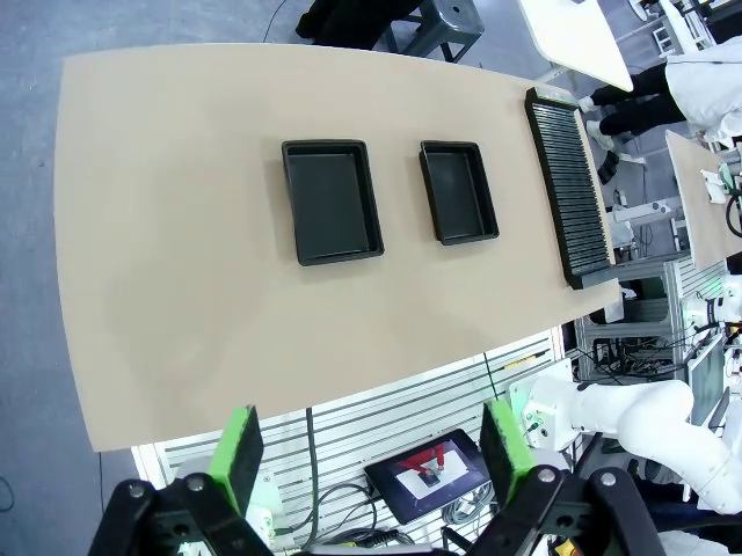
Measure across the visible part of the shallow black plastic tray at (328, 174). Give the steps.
Physical size ≈ 12.8 cm
Edge pixels: (292, 204), (372, 193)
Size in the image = √((372 - 292)² + (204 - 193)²) = 81 px
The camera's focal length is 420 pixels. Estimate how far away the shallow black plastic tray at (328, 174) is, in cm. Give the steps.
Depth = focal length × physical size / size in the image = 420 × 12.8 / 81 = 66.4 cm
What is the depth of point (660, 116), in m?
1.96
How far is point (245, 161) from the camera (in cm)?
58.6
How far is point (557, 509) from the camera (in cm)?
9.1
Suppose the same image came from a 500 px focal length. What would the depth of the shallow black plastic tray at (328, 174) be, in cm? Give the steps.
Depth = focal length × physical size / size in the image = 500 × 12.8 / 81 = 79.0 cm
